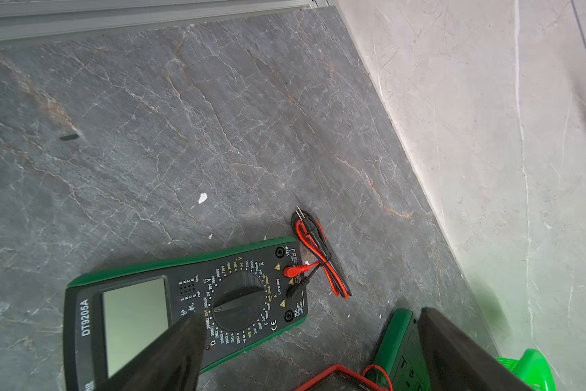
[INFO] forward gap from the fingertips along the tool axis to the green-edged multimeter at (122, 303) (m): 0.05
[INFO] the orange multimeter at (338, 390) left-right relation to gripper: right
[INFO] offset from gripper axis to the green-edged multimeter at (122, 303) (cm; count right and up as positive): (-13, -4)
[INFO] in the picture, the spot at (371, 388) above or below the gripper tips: below
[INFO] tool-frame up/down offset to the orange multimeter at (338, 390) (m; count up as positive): -0.17
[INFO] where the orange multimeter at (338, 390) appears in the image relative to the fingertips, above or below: below
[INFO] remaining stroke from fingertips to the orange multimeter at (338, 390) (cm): 6
